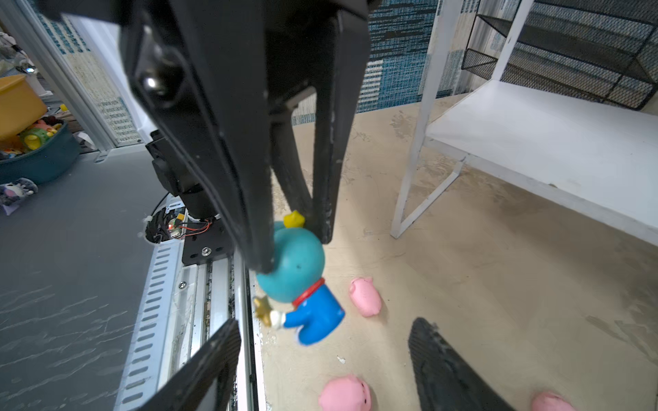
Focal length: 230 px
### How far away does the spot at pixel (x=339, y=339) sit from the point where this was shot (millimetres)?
About 261 mm

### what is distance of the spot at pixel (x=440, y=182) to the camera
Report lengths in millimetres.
About 434 mm

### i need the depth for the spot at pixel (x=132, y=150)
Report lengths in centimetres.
About 54.9 cm

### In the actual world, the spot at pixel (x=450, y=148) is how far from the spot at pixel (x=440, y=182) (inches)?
About 9.2 in

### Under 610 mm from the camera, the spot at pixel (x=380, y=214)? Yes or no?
Yes

